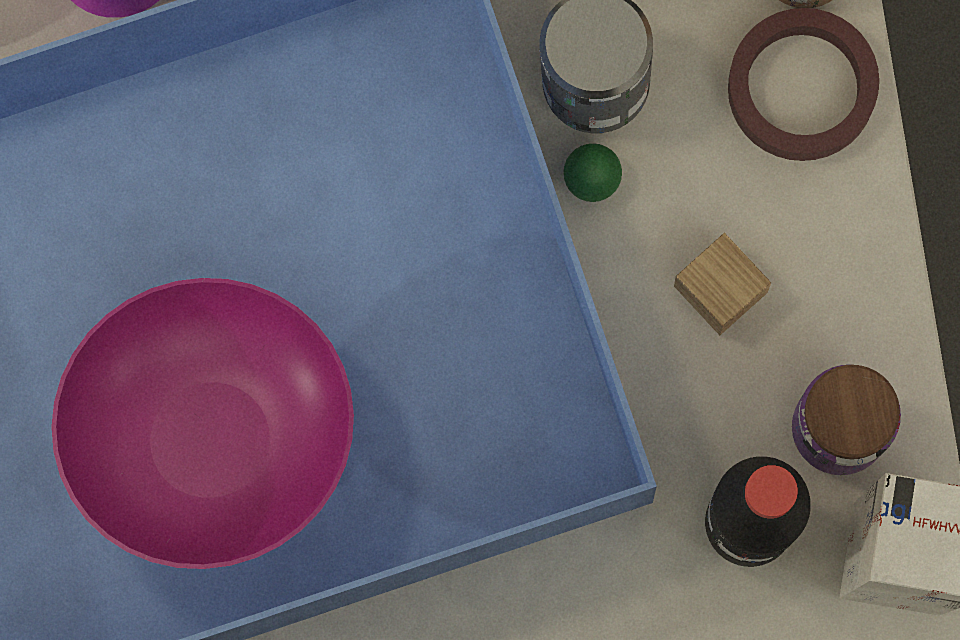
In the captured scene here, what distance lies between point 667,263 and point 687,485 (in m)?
0.15

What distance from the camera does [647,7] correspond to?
6.154 feet

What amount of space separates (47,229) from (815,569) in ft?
1.88

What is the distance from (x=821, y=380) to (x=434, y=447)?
27.2 centimetres

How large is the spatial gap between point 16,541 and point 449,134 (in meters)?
0.41

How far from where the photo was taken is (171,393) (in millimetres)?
1790

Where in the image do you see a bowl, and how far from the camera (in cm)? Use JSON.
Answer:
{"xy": [202, 423], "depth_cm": 178.4}

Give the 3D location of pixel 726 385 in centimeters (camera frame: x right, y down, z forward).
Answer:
(16.7, 4.4, 183.3)

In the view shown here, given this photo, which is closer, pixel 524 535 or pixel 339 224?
pixel 524 535

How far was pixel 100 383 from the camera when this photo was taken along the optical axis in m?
1.77

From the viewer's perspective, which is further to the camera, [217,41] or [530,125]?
[217,41]

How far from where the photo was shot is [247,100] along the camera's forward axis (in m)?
1.87

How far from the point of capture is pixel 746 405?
6.005ft

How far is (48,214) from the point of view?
1.87m

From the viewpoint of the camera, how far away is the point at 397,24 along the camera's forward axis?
187.8cm

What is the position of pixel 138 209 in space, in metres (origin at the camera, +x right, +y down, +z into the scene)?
(-0.235, -0.076, 1.866)

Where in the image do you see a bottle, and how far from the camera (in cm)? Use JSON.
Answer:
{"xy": [757, 511], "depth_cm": 158.8}

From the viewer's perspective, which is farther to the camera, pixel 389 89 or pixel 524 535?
pixel 389 89

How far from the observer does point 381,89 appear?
1.87m
